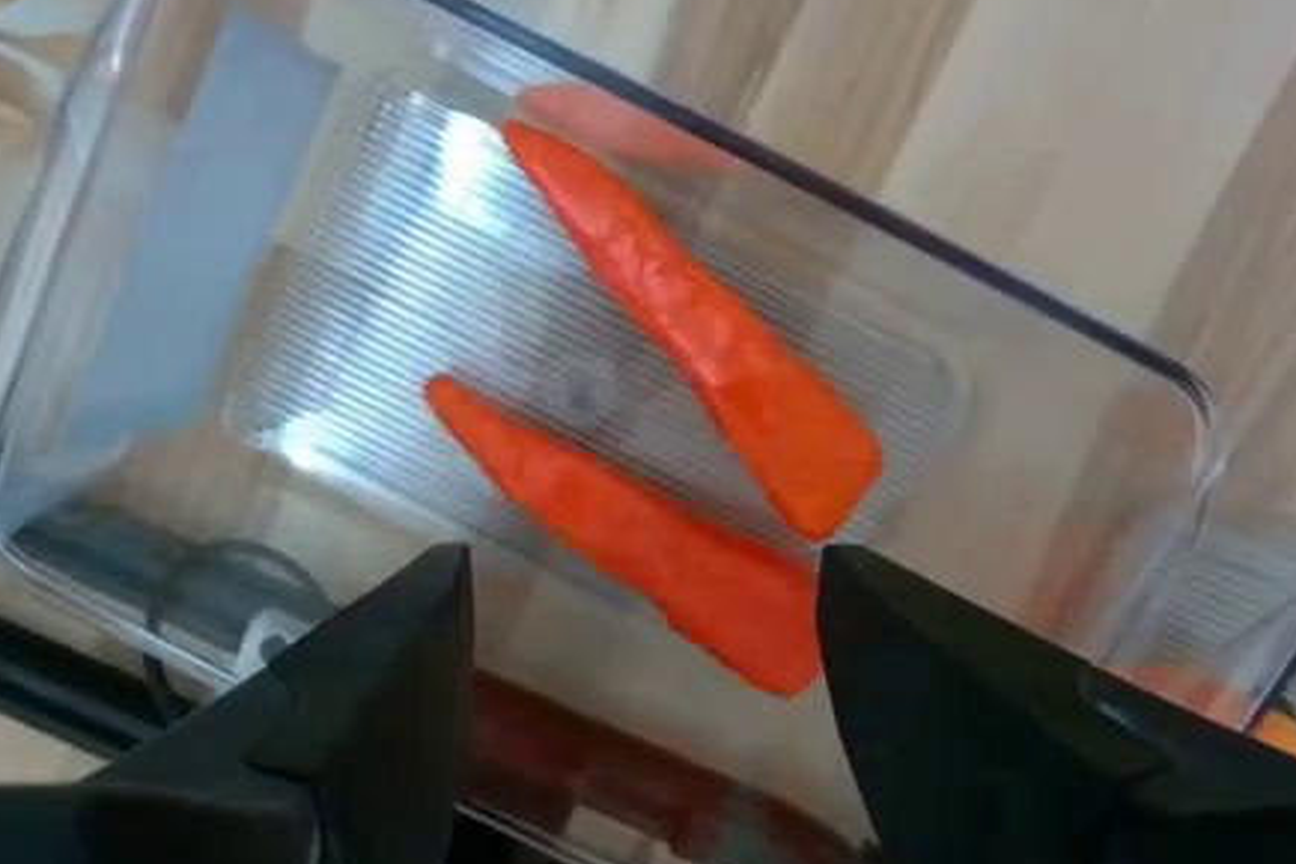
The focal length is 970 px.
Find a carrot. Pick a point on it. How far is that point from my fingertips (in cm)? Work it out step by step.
Where the fingertips would meet: pixel (647, 595), depth ≈ 11.0 cm
Carrot: pixel (802, 442), depth ≈ 26.6 cm
Ahead = object depth - fingertip depth = 26.6 - 11.0 = 15.6 cm
Right of the fingertips ≈ 5.7 cm
Down from the fingertips ≈ -1.5 cm
Total distance = sqrt(ahead^2 + right^2 + down^2) = sqrt(15.6^2 + 5.7^2 + (-1.5)^2) = 16.7 cm
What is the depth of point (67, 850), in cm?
3.6
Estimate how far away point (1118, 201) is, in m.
0.278
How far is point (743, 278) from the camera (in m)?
0.291
